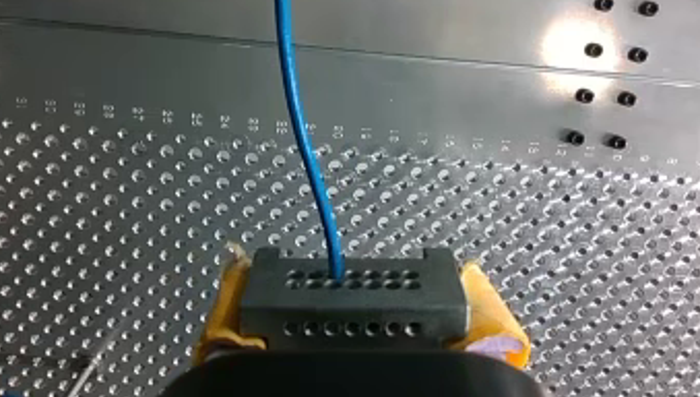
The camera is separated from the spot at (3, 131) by 433 millimeters.
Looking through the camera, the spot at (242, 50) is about 419 millimeters away.
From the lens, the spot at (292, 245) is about 465 millimeters away.
